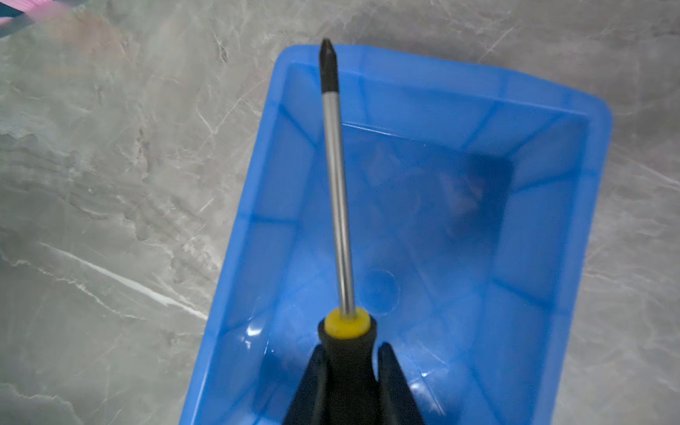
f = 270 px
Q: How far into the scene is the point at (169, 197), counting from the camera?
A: 19.2 centimetres
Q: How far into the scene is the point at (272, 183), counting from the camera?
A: 12.6 centimetres
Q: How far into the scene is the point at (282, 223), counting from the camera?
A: 14.7 centimetres
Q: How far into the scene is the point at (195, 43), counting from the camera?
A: 19.9 centimetres
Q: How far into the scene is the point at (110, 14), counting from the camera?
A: 21.6 centimetres
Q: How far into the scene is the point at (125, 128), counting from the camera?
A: 20.5 centimetres
